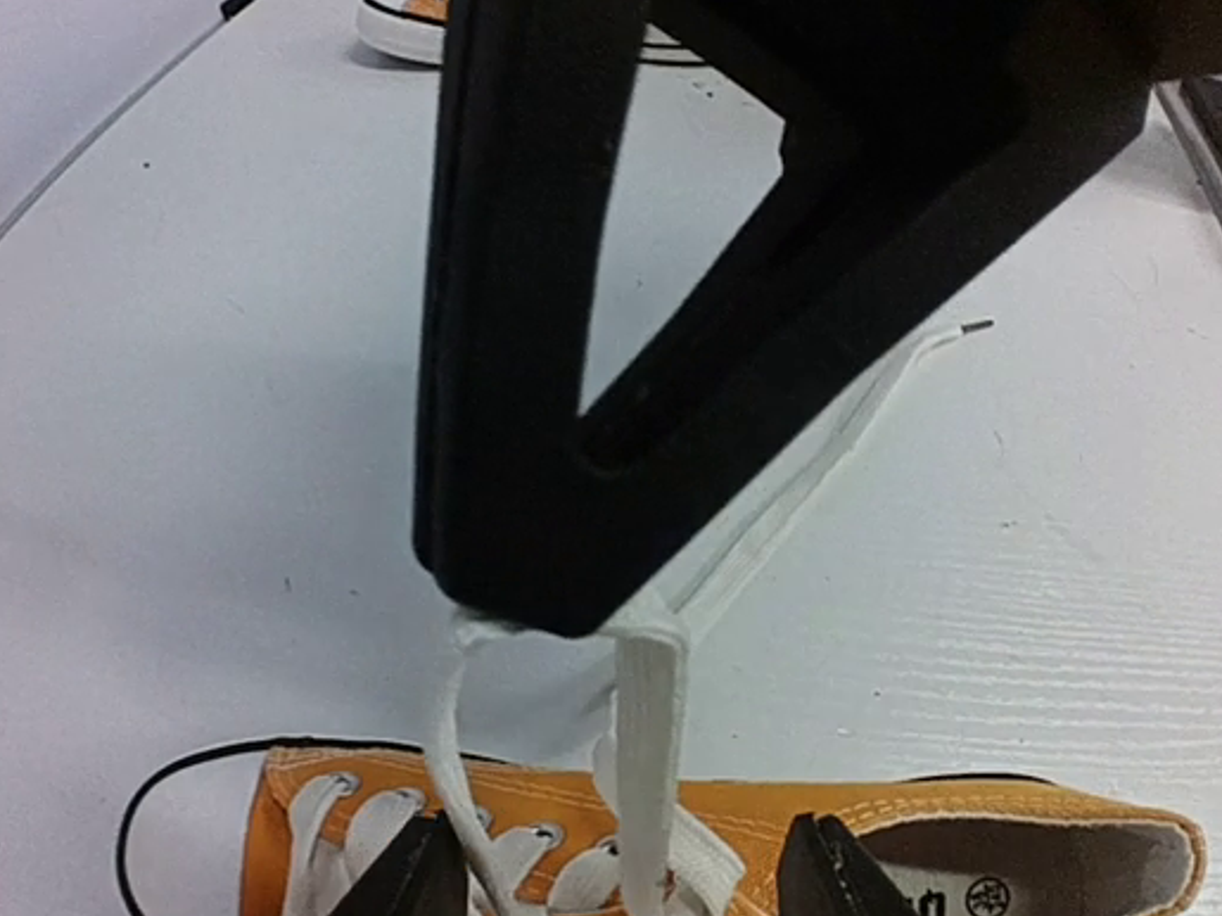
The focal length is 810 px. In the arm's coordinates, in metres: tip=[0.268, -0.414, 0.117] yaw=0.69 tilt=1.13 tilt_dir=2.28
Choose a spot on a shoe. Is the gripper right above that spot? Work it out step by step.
Shoe: at (1040, 879)
Going straight down, the gripper lands at: (643, 885)
Offset right in the picture ≈ 0.095 m
Offset up in the picture ≈ -0.002 m
Picture right, in the arm's axes = (cos(yaw), sin(yaw)) = (cos(0.69), sin(0.69)) = (0.771, 0.637)
Picture up, in the arm's axes = (-sin(yaw), cos(yaw)) = (-0.637, 0.771)
Move = offset right × picture right + offset up × picture up = 0.095 × (0.771, 0.637) + (-0.002) × (-0.637, 0.771) = (0.075, 0.059) m
Goal = tip + move = (0.268, -0.414) + (0.075, 0.059) = (0.343, -0.355) m
Distance to move = √(0.075² + 0.059²) = 0.095 m
Lined up (within 0.02 m)? 0.095 ≥ 0.02, so no
